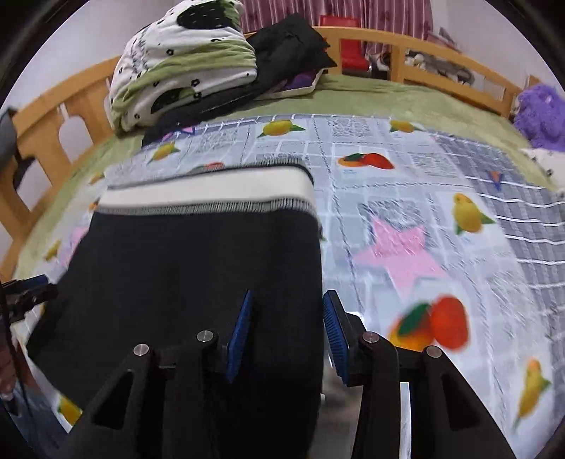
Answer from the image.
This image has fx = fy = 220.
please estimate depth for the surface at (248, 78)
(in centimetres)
About 45.7 centimetres from the camera.
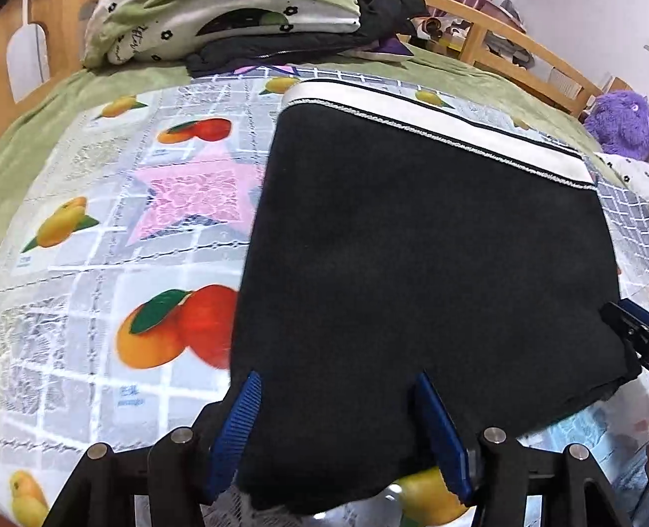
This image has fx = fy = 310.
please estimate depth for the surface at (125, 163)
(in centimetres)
About 25.0 centimetres from the camera.
